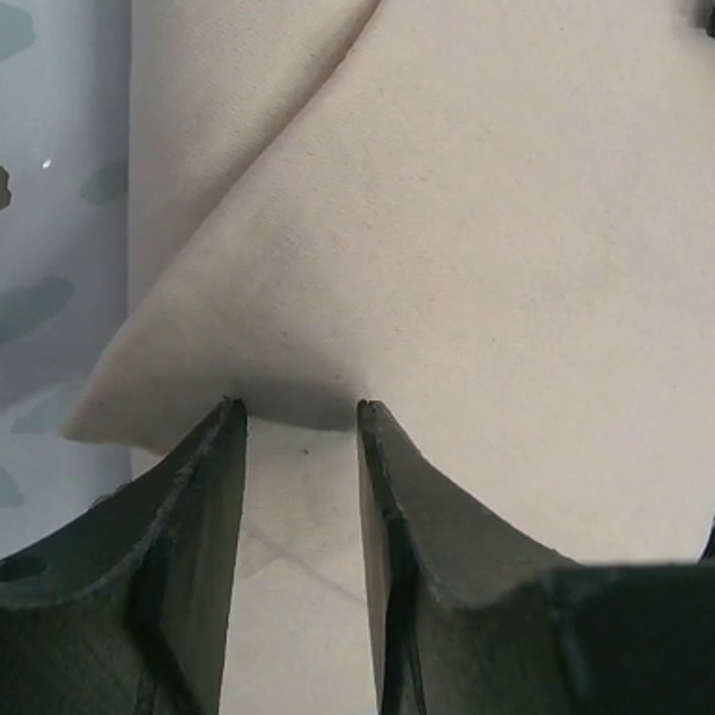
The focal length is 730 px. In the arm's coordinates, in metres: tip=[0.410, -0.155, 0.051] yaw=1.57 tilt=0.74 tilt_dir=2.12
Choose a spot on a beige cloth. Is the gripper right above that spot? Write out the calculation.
Beige cloth: at (511, 225)
Spot straight below the gripper: (272, 382)
Error right in the image ≈ 0.071 m
Error up in the image ≈ 0.019 m
Image right, in the arm's axes = (cos(yaw), sin(yaw)) = (cos(1.57), sin(1.57)) = (0.001, 1.000)
Image up, in the arm's axes = (-sin(yaw), cos(yaw)) = (-1.000, 0.001)
Move = error right × image right + error up × image up = 0.071 × (0.001, 1.000) + 0.019 × (-1.000, 0.001) = (-0.019, 0.071) m
New position = tip + move = (0.410, -0.155) + (-0.019, 0.071) = (0.391, -0.084) m
Length of the move = √((-0.019)² + 0.071²) = 0.073 m
Lined up (within 0.02 m)? 0.073 ≥ 0.02, so no
